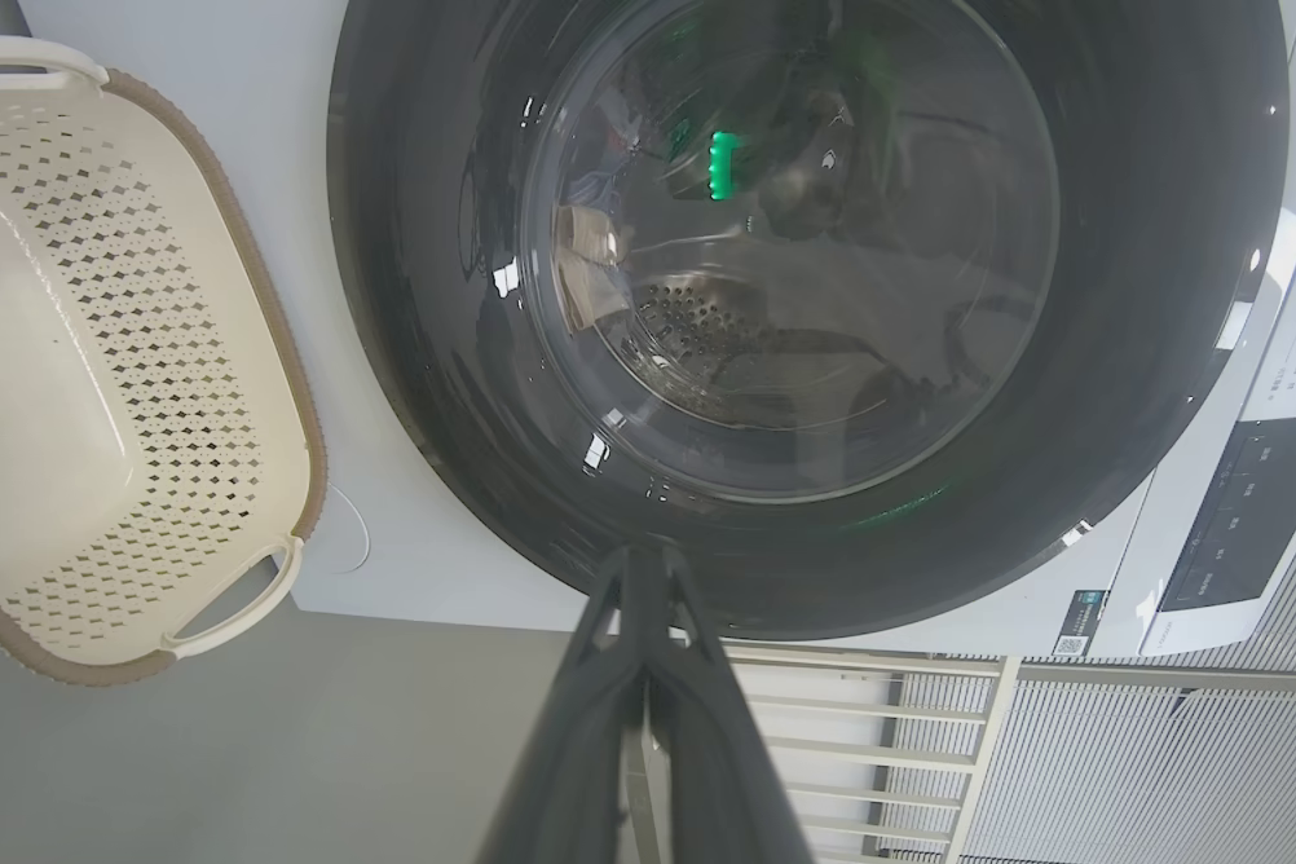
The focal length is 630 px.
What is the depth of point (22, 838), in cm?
35.3
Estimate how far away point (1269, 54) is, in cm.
23.9
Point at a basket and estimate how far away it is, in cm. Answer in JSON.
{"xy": [78, 444], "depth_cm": 42.1}
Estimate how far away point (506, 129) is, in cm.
32.4
